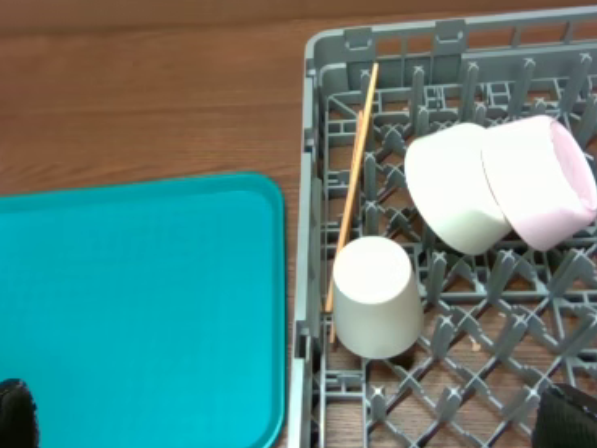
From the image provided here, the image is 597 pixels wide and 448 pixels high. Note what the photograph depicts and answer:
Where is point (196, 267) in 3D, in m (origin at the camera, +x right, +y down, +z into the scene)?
(-0.107, 0.046, 0.549)

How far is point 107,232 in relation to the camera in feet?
1.93

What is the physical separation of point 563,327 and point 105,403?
419mm

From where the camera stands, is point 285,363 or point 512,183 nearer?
point 512,183

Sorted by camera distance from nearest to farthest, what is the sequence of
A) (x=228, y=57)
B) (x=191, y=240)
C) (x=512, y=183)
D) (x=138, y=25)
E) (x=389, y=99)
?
1. (x=512, y=183)
2. (x=191, y=240)
3. (x=389, y=99)
4. (x=228, y=57)
5. (x=138, y=25)

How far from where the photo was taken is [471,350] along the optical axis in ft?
1.52

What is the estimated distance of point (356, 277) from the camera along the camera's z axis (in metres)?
0.38

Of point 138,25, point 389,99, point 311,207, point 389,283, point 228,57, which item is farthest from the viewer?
point 138,25

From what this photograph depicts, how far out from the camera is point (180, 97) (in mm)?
686

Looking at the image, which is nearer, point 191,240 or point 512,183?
point 512,183

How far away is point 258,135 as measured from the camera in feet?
2.08

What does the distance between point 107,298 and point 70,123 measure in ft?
0.92

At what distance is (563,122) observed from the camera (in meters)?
0.57

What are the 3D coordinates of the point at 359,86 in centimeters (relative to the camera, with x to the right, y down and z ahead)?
(7.1, -16.0, 61.0)

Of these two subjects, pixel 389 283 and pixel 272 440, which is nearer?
pixel 389 283

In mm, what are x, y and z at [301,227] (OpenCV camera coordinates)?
(3, 3, 437)

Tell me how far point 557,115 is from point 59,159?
0.59 metres

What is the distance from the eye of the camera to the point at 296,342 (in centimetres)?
39.5

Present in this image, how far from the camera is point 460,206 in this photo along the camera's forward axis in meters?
0.43

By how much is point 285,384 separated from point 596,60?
464mm

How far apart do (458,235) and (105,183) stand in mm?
417

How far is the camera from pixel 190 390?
1.582 feet

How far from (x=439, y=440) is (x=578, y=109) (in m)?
0.38
